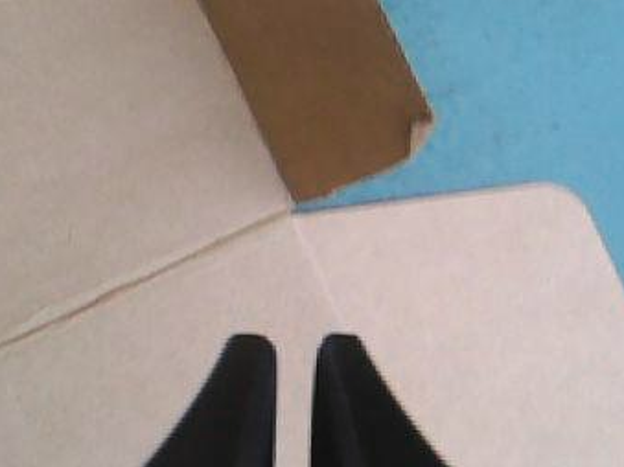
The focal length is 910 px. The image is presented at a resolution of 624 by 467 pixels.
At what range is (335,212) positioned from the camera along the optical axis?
29.5 centimetres

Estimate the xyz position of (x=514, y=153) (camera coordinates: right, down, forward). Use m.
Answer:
(0.069, -0.027, 0.311)

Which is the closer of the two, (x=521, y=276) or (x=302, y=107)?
(x=302, y=107)

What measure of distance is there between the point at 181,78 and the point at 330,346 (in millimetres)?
179

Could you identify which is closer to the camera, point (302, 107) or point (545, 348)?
point (302, 107)

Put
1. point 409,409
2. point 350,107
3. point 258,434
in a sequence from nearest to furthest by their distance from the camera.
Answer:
point 258,434 < point 350,107 < point 409,409

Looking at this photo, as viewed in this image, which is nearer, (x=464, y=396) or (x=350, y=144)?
(x=350, y=144)

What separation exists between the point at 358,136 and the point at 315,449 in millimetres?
145

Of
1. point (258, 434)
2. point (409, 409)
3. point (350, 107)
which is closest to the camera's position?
point (258, 434)

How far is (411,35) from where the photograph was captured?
0.299 m

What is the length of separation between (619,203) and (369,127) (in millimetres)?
124

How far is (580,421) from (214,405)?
25.0 centimetres

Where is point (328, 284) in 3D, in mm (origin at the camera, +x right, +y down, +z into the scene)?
(5, 16, 296)

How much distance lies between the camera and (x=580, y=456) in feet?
1.061

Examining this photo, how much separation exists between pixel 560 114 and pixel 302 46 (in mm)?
111

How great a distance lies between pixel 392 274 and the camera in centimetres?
30.2

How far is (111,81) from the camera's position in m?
0.273

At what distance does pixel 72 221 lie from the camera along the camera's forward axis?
0.272 metres

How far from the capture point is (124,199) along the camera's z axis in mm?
276

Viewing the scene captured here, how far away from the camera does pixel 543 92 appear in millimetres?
313

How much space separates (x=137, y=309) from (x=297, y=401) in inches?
2.35

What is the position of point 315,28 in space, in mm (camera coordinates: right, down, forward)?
(1, -55, 241)

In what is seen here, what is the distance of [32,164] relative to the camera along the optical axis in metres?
0.268
